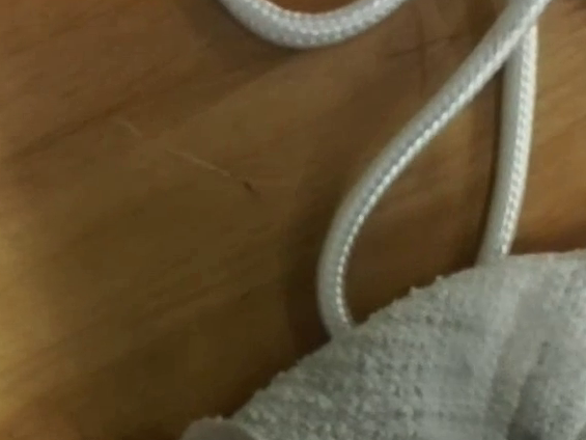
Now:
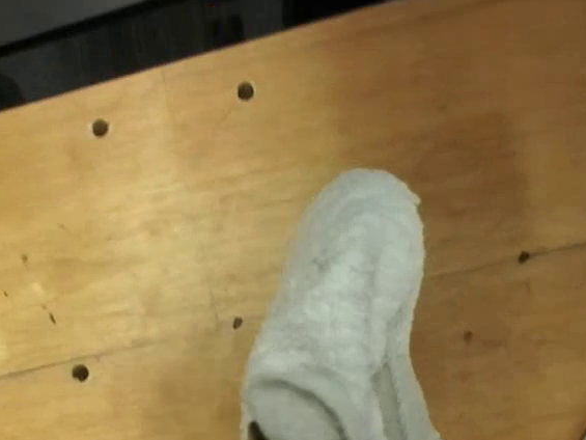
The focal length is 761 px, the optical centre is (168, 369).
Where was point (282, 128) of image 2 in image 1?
out of view
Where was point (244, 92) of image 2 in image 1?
out of view
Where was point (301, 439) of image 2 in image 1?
moved
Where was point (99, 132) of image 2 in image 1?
out of view
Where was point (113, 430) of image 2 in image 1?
out of view
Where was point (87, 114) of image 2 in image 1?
out of view
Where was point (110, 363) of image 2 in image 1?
out of view
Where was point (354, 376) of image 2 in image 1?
moved
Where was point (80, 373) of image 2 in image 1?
out of view
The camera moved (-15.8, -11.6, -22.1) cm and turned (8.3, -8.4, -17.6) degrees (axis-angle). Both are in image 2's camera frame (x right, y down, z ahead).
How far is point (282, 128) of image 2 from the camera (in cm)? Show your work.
Same point in image 1: out of view, so can't triangulate
Depth: about 40.1 cm
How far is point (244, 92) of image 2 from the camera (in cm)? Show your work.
Same point in image 1: out of view, so can't triangulate
Depth: about 40.5 cm
